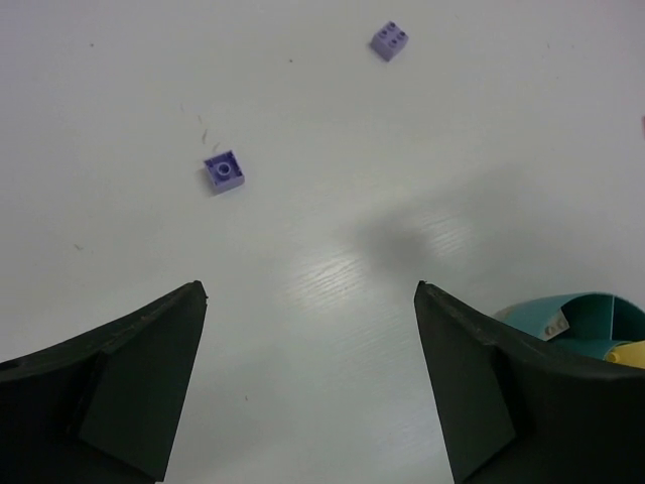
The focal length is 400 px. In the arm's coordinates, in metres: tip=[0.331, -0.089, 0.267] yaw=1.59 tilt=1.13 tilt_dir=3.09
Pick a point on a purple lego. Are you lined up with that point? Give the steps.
Purple lego: at (388, 42)
Going straight down, the gripper lands at: (280, 326)
Error right in the picture ≈ 0.118 m
Error up in the picture ≈ 0.328 m
Picture right, in the arm's axes = (cos(yaw), sin(yaw)) = (cos(1.59), sin(1.59)) = (-0.019, 1.000)
Picture up, in the arm's axes = (-sin(yaw), cos(yaw)) = (-1.000, -0.019)
Move = error right · picture right + error up · picture up = 0.118 · (-0.019, 1.000) + 0.328 · (-1.000, -0.019) = (-0.330, 0.112) m
Goal = tip + move = (0.331, -0.089) + (-0.330, 0.112) = (0.001, 0.023) m
Distance to move = √((-0.330)² + 0.112²) = 0.348 m
Lined up (within 0.02 m)? 0.348 ≥ 0.02, so no
